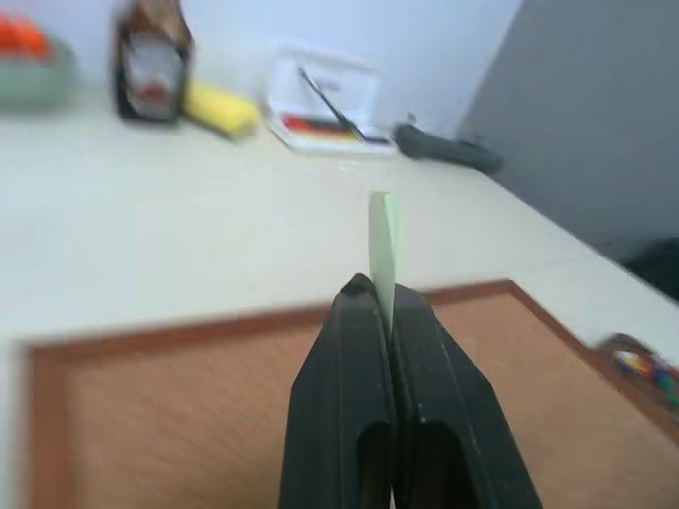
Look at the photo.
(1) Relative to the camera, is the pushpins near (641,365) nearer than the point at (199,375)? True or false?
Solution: False
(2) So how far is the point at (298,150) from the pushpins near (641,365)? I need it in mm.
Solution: 438
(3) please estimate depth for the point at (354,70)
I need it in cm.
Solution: 66
